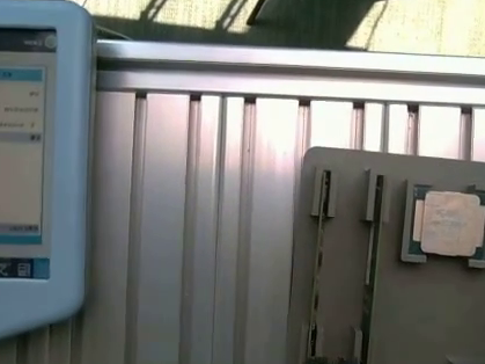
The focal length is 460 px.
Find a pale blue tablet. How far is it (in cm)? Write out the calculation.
Location: (14, 58)
Edges: (15, 0), (15, 333)
Span in pixels = 333 − 0 = 333 px
True span ≈ 21.7 cm
Distance from the camera = focal length × true span ÷ span in pixels = 460 × 21.7 ÷ 333 = 30.0 cm
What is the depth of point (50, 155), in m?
0.30
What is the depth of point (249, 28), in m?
1.17
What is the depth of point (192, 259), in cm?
33.1
